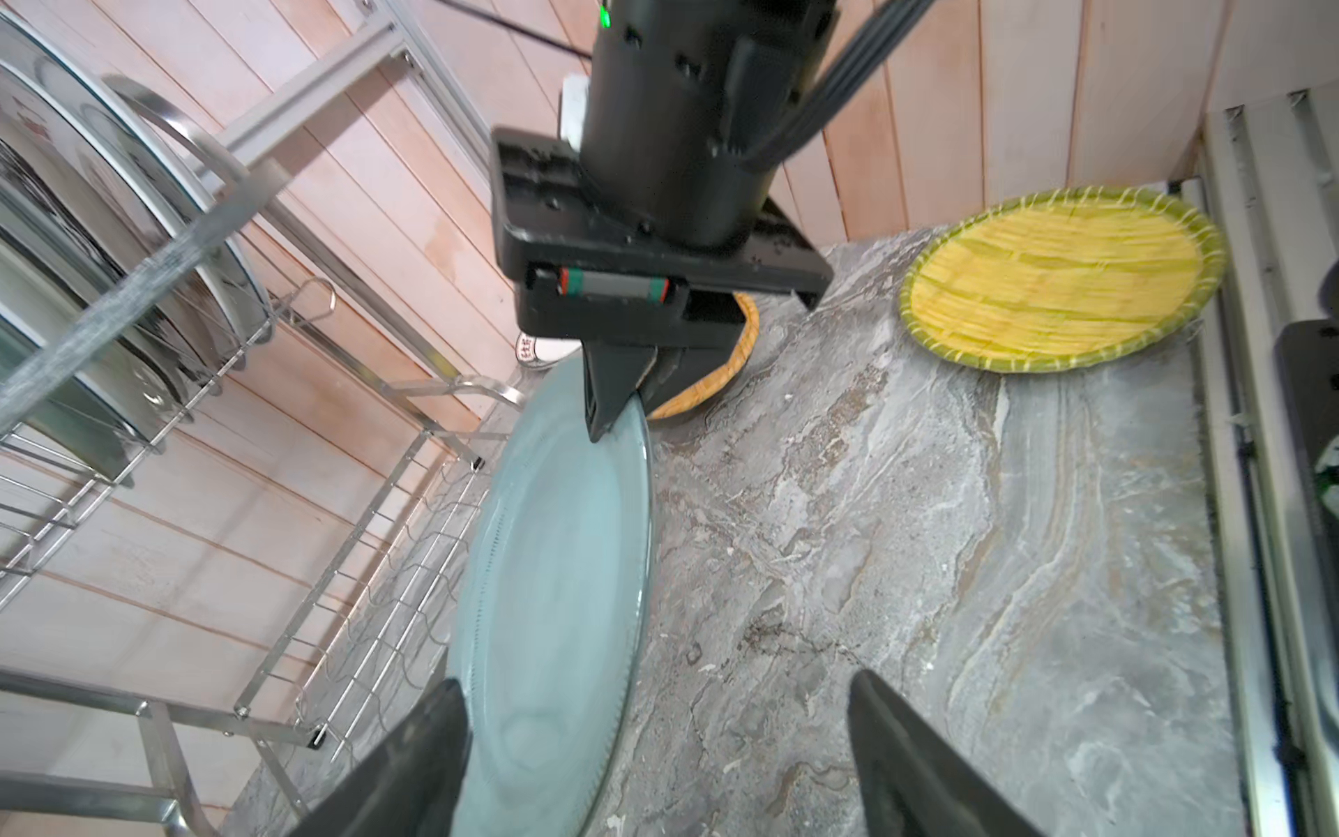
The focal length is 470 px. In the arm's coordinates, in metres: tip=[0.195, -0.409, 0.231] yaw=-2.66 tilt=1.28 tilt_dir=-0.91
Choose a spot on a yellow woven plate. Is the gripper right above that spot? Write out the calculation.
Yellow woven plate: pixel (1062, 280)
Going straight down, the gripper lands at: (880, 817)
Offset right in the picture ≈ 0.219 m
Offset up in the picture ≈ 0.281 m
Picture right, in the arm's axes = (cos(yaw), sin(yaw)) = (cos(-2.66), sin(-2.66)) = (-0.886, -0.463)
Picture up, in the arm's axes = (-sin(yaw), cos(yaw)) = (0.463, -0.886)
Move = offset right · picture right + offset up · picture up = 0.219 · (-0.886, -0.463) + 0.281 · (0.463, -0.886) = (-0.064, -0.350) m
New position = tip + move = (0.195, -0.409) + (-0.064, -0.350) = (0.131, -0.759) m
Distance to move = √((-0.064)² + (-0.350)²) = 0.356 m
Lined up (within 0.02 m)? 0.356 ≥ 0.02, so no
